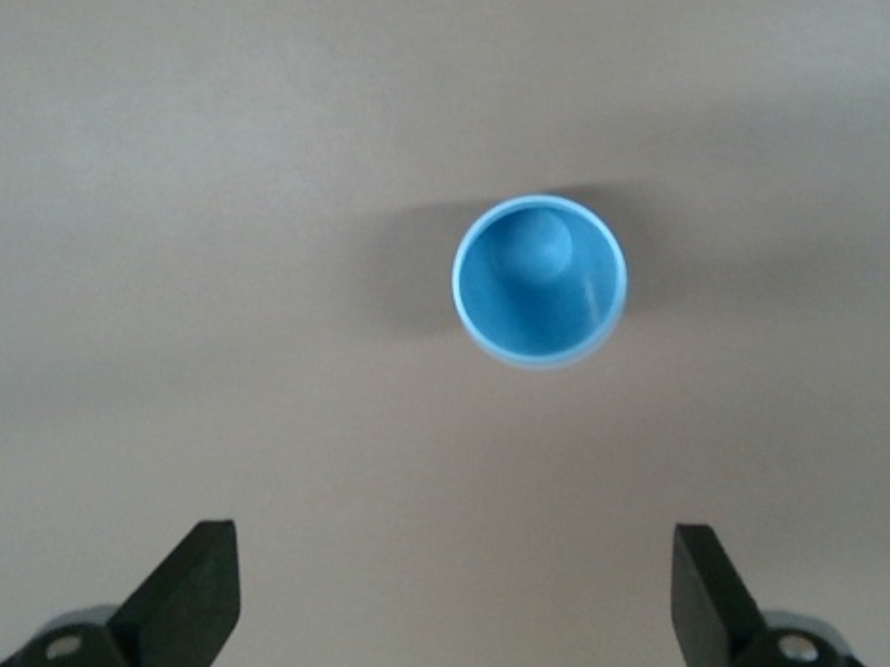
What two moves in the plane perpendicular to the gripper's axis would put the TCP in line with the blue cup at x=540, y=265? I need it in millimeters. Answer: right 32 mm; up 52 mm
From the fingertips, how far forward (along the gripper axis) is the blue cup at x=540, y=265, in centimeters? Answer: approx. 27.4 cm
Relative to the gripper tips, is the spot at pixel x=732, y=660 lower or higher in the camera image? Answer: lower
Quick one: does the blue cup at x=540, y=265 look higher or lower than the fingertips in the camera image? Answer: higher
